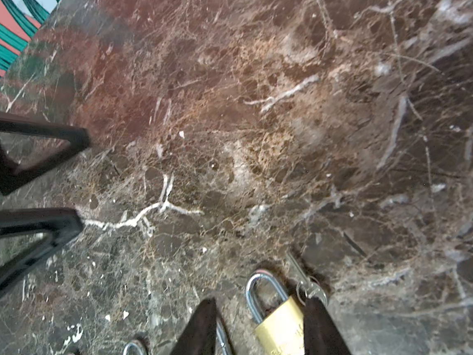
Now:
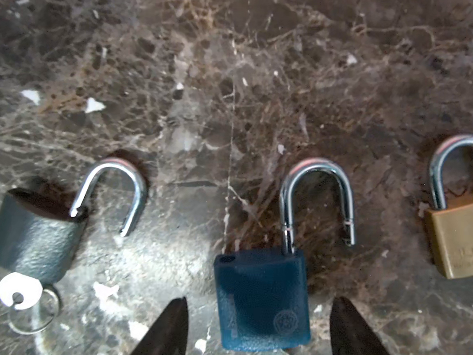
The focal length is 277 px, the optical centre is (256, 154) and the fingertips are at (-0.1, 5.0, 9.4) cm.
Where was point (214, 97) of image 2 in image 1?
[161, 292]
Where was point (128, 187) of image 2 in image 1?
[141, 354]
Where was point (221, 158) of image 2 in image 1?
[170, 325]
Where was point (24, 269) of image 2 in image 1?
out of view
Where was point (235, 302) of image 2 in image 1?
out of view
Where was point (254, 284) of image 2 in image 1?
out of view
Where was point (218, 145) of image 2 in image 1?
[167, 317]
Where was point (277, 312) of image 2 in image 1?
out of view
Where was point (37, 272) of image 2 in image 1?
out of view
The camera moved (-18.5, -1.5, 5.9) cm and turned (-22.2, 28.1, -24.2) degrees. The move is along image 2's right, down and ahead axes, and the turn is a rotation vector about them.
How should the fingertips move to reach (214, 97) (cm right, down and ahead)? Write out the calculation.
Match in image 1: (161, 292)
Lens distortion: small
With the camera's turn undone = (161, 292) rotated by (22.2, -28.1, 24.2) degrees = (-64, 106)
Shift in x = -64 − 214 = -278 px
Pixels from centre = -64 − 256 = -320 px
Depth = (focal length × move right − pixels from centre × move ahead) / shift = (277 × (-18.5) − (-320) × 5.9) / (-278) = (-5124.5 − (-1888)) / (-278) = -3236.5 / (-278) = 11.6 cm
Right of the camera ≈ -1.8 cm
Down from the camera ≈ -2.2 cm
From the fingertips = (right, down, depth) − fingertips = (-1.8, -2.2, 11.6) − (-0.1, 5.0, 9.4) = (-1.7, -7.2, 2.2) cm
Between the fingers? no
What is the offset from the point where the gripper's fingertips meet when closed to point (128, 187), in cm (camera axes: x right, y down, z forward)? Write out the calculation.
Match in image 1: (141, 354)
Lens distortion: small
With the camera's turn undone = (141, 354) rotated by (22.2, -28.1, 24.2) degrees = (-114, 167)
Shift in x = -114 − 128 = -242 px
Pixels from centre = -114 − 256 = -370 px
Depth = (focal length × move right − pixels from centre × move ahead) / shift = (277 × (-18.5) − (-370) × 5.9) / (-242) = (-5124.5 − (-2183)) / (-242) = -2941.5 / (-242) = 12.2 cm
Right of the camera = (x − centre x) × depth / focal length = (128 − 256) × 12.2 / 277 = -5.6 cm
Down from the camera = (y − centre y) × depth / focal length = (187 − 154) × 12.2 / 277 = 1.5 cm
From the fingertips = (right, down, depth) − fingertips = (-5.6, 1.5, 12.2) − (-0.1, 5.0, 9.4) = (-5.5, -3.5, 2.8) cm
Between the fingers? no
